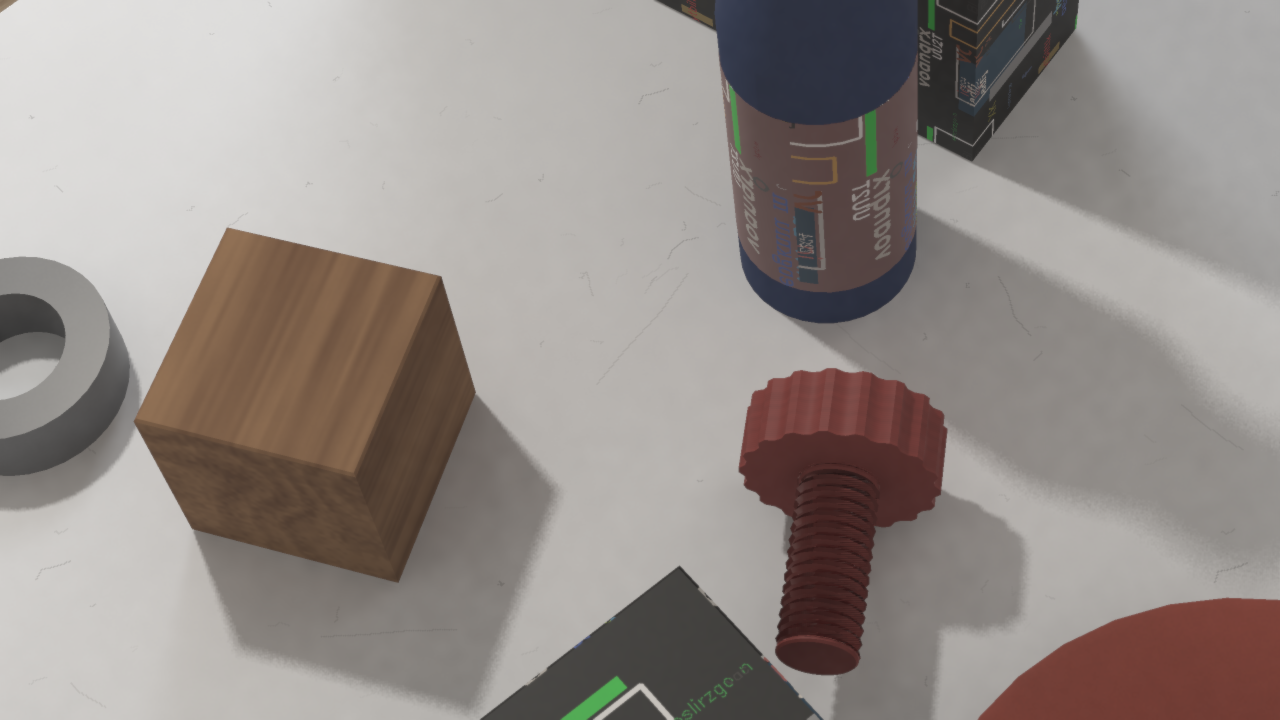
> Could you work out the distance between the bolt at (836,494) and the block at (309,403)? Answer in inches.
5 inches
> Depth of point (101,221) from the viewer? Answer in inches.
26 inches
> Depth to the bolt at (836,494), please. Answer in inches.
22 inches
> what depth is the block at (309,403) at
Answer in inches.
22 inches
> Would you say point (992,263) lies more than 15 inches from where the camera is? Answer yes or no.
yes
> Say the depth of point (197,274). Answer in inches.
26 inches
